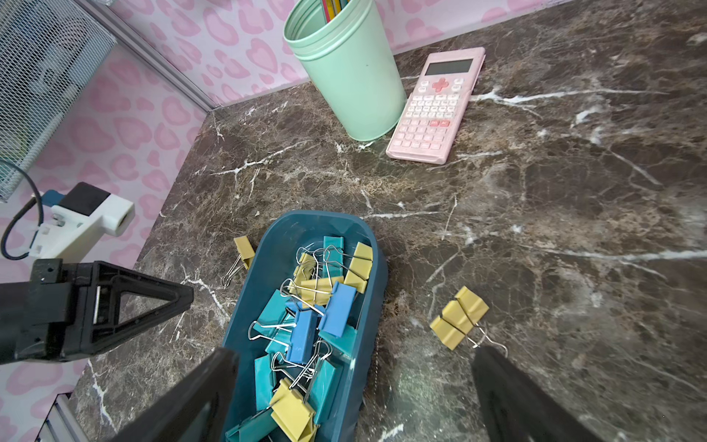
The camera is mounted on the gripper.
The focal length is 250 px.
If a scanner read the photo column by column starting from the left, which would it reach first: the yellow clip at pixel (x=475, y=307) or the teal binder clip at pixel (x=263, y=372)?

the teal binder clip

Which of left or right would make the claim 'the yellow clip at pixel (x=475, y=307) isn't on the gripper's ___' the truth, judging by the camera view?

left

